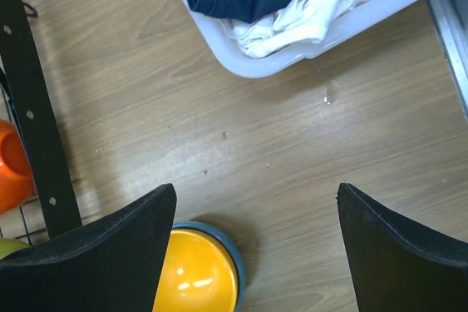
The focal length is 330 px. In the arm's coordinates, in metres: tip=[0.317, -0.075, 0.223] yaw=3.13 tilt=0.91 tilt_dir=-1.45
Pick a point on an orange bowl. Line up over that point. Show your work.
Orange bowl: at (15, 172)
Spot straight below the gripper: (295, 171)
Gap right in the image ≈ -0.271 m
Gap up in the image ≈ 0.004 m
Image right, in the arm's axes = (cos(yaw), sin(yaw)) = (cos(3.13), sin(3.13)) = (-1.000, 0.012)
Image up, in the arm's axes = (-sin(yaw), cos(yaw)) = (-0.012, -1.000)
Move = gap right × image right + gap up × image up = -0.271 × (-1.000, 0.012) + 0.004 × (-0.012, -1.000) = (0.271, -0.007) m
New position = tip + move = (0.317, -0.075) + (0.271, -0.007) = (0.588, -0.082) m
Length of the move = √(0.271² + (-0.007)²) = 0.271 m
Already lined up (within 0.02 m)? 0.271 ≥ 0.02, so no
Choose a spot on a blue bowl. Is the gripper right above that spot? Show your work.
Blue bowl: at (211, 230)
Spot straight below the gripper: (295, 171)
Gap right in the image ≈ -0.081 m
Gap up in the image ≈ -0.058 m
Image right, in the arm's axes = (cos(yaw), sin(yaw)) = (cos(3.13), sin(3.13)) = (-1.000, 0.012)
Image up, in the arm's axes = (-sin(yaw), cos(yaw)) = (-0.012, -1.000)
Move = gap right × image right + gap up × image up = -0.081 × (-1.000, 0.012) + (-0.058) × (-0.012, -1.000) = (0.082, 0.057) m
New position = tip + move = (0.317, -0.075) + (0.082, 0.057) = (0.399, -0.018) m
Length of the move = √(0.082² + 0.057²) = 0.100 m
Lined up (within 0.02 m)? 0.100 ≥ 0.02, so no
